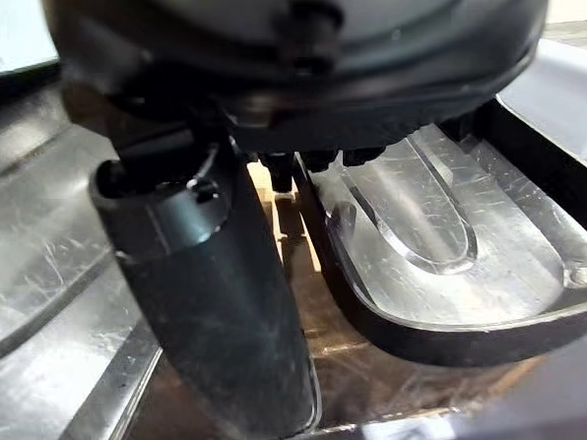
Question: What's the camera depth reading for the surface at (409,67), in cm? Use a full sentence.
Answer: The distance between the camera and the surface at (409,67) comes out to 5.2 centimeters.

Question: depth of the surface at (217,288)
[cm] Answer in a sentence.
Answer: Measured from the camera, the surface at (217,288) is 6.1 centimeters away.

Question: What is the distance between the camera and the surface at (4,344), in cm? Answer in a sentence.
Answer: The camera is separated from the surface at (4,344) by 7.8 centimeters.

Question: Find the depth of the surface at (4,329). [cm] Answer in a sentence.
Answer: The surface at (4,329) lies at roughly 8.0 centimeters from the camera.

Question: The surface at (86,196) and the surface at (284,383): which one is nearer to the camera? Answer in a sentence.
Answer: Comparing the surface at (86,196) with the surface at (284,383), the nearer to the camera is the surface at (284,383).

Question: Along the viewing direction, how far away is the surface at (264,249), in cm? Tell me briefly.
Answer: The depth of the surface at (264,249) is 6.9 centimeters.

